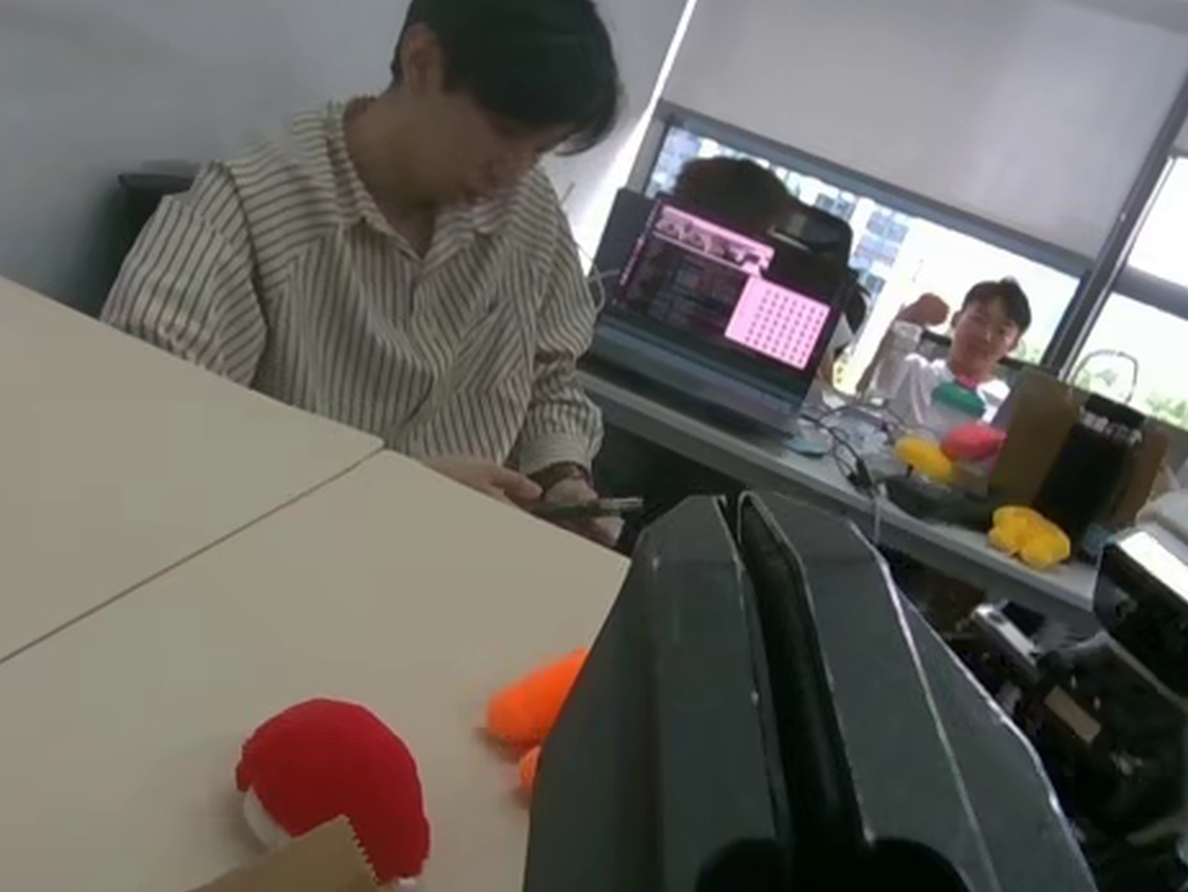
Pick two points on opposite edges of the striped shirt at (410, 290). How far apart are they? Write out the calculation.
True size: about 46.2 cm
Edge pixels: (162, 208), (584, 349)
Apparent size = sqrt((584 - 162)^2 + (349 - 208)^2) = 445 px
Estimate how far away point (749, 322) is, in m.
1.53
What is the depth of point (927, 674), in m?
0.07
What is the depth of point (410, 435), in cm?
102.1
